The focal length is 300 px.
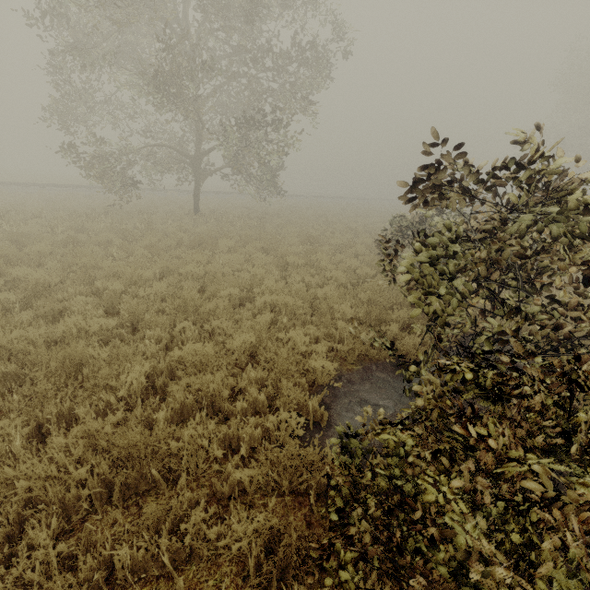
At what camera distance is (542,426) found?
179 cm

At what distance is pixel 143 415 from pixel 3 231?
12.0 metres

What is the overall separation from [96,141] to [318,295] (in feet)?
49.9

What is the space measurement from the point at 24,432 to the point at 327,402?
3660mm

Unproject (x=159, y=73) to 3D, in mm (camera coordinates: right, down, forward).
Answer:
(-5401, -8866, 11797)

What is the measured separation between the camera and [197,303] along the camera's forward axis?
658 centimetres

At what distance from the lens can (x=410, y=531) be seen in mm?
2600

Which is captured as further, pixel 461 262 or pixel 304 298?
pixel 304 298

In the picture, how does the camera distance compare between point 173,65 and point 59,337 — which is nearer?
point 59,337

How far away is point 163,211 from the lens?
768 inches

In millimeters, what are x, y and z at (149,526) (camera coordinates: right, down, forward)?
(-1213, 1937, 2465)

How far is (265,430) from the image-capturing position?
3752 mm

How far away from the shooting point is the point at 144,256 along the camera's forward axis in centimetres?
979

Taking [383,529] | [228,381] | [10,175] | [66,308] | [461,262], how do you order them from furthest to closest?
[10,175], [66,308], [228,381], [461,262], [383,529]

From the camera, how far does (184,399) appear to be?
12.5 feet

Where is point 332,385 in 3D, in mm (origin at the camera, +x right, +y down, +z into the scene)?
(614, 1493, 4852)

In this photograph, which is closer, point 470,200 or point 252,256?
point 470,200

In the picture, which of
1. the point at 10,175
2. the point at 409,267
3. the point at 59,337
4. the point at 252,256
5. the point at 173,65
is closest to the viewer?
the point at 409,267

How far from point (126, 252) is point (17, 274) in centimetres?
325

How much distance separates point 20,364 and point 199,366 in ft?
7.65

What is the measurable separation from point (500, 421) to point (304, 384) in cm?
291
